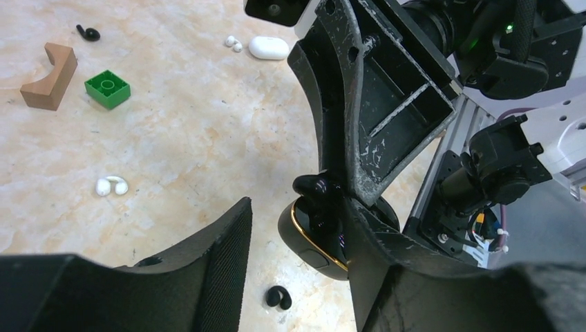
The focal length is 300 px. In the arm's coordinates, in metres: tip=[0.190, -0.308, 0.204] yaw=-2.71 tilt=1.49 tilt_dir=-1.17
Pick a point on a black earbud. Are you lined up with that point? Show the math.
Black earbud: at (277, 290)
Spot straight below the gripper: (297, 205)
Offset right in the image: about 0.043 m, after correcting for the viewing angle (in raw pixels, the point is left of the landing spot)
Offset up in the image: about 0.001 m
Image right, in the arm's axes = (cos(yaw), sin(yaw)) = (cos(-2.71), sin(-2.71)) = (-0.908, -0.418)
Image up, in the arm's axes = (-sin(yaw), cos(yaw)) = (0.418, -0.908)
Move = offset right * image right + offset up * image up = 0.043 * (-0.908, -0.418) + 0.001 * (0.418, -0.908) = (-0.039, -0.019) m
New position = tip + move = (0.190, -0.308) + (-0.039, -0.019) = (0.151, -0.327) m
Length of the move = sqrt((-0.039)^2 + (-0.019)^2) = 0.043 m
Lined up (within 0.02 m)? 0.043 >= 0.02, so no
